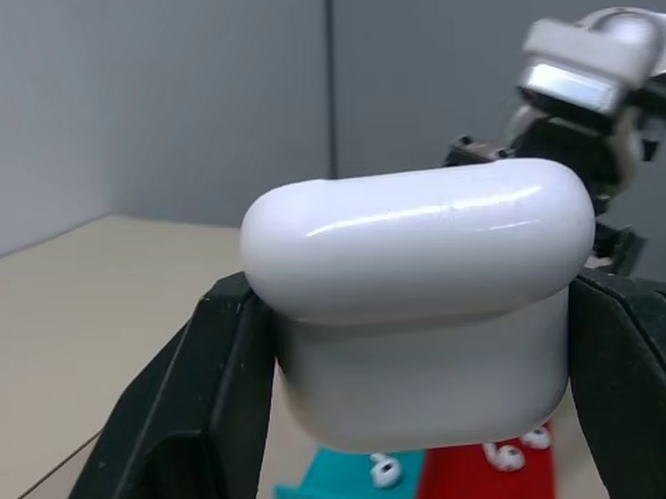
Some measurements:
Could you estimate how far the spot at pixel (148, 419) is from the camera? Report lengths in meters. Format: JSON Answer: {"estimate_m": 0.06}
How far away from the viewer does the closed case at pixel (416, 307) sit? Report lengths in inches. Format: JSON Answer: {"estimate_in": 3}
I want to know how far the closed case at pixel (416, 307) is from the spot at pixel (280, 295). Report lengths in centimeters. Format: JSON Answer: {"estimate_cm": 2}
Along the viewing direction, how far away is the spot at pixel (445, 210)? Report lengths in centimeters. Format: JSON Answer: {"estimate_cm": 7}
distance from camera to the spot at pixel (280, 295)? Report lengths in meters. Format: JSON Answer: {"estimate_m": 0.08}
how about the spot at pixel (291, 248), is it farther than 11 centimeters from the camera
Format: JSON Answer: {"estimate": false}
